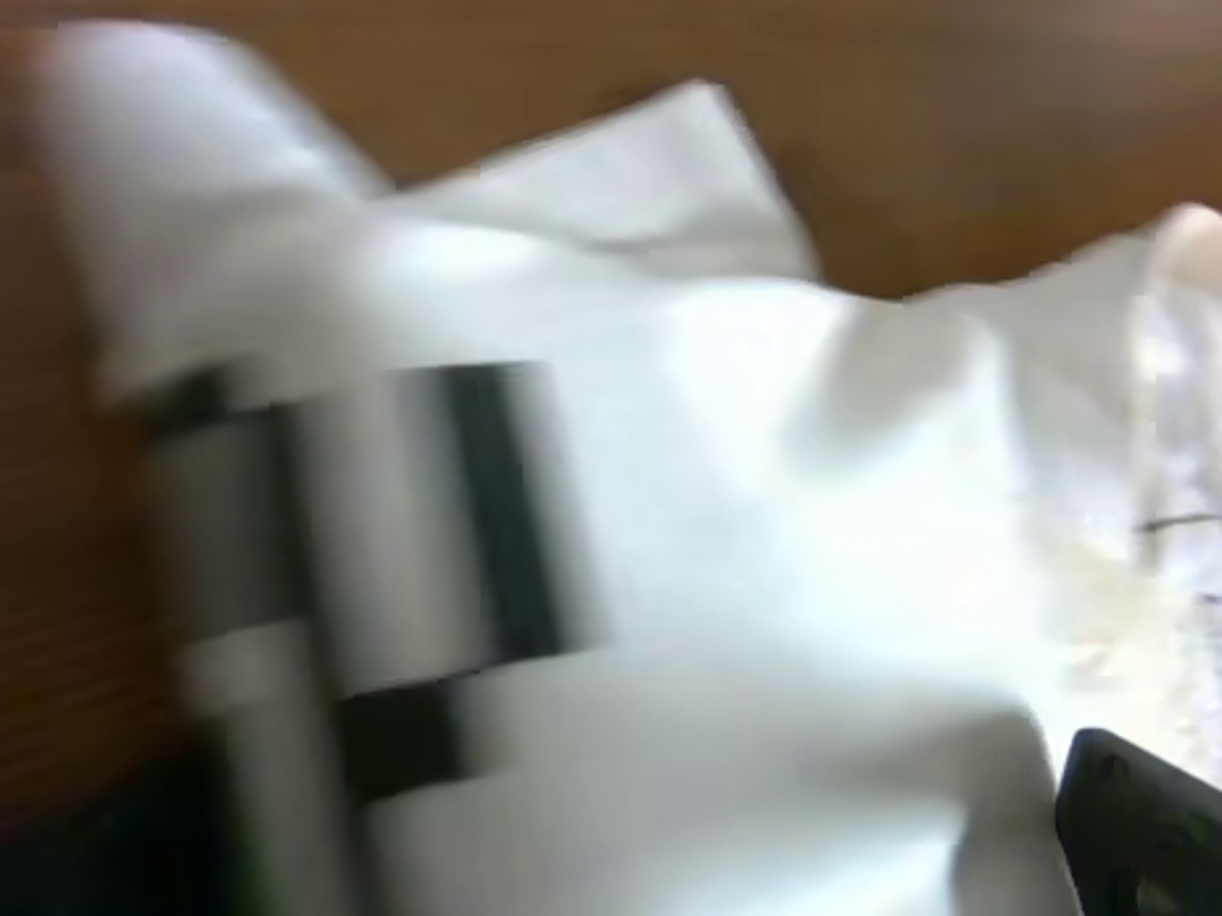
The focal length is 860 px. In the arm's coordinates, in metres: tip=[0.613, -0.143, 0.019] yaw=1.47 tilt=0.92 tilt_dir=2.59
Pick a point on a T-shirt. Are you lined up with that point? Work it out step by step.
T-shirt: pixel (808, 476)
Where the gripper would land if it went straight down: (643, 779)
Gap right in the picture ~ 0.022 m
Gap up in the picture ~ 0.038 m
Picture right, in the arm's axes = (cos(yaw), sin(yaw)) = (cos(1.47), sin(1.47)) = (0.101, 0.995)
Picture up, in the arm's axes = (-sin(yaw), cos(yaw)) = (-0.995, 0.101)
Move = gap right * picture right + gap up * picture up = 0.022 * (0.101, 0.995) + 0.038 * (-0.995, 0.101) = (-0.036, 0.026) m
Goal = tip + move = (0.613, -0.143) + (-0.036, 0.026) = (0.577, -0.117) m
Length of the move = sqrt((-0.036)**2 + 0.026**2) = 0.044 m
Lined up (within 0.02 m)? 0.044 >= 0.02, so no
